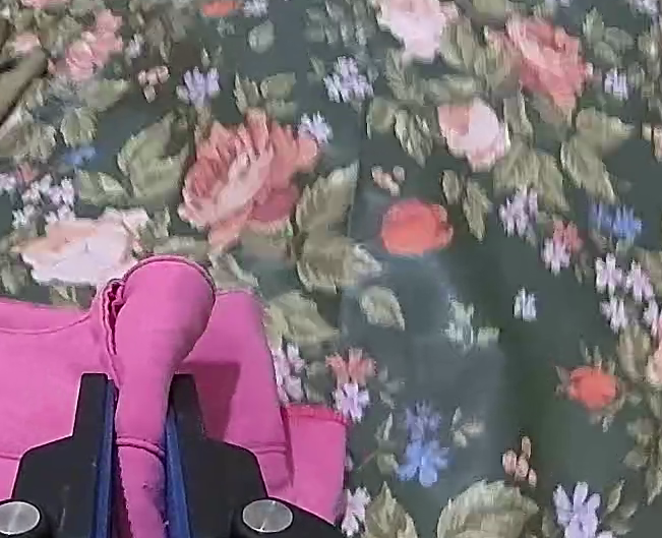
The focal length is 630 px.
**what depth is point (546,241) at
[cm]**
~24.6 centimeters

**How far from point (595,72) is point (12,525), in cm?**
~31.5 centimeters

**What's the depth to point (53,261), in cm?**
~23.4 centimeters

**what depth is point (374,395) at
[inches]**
~7.9 inches

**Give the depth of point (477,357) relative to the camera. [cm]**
~20.6 centimeters

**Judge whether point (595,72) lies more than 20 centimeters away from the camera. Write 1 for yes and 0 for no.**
1

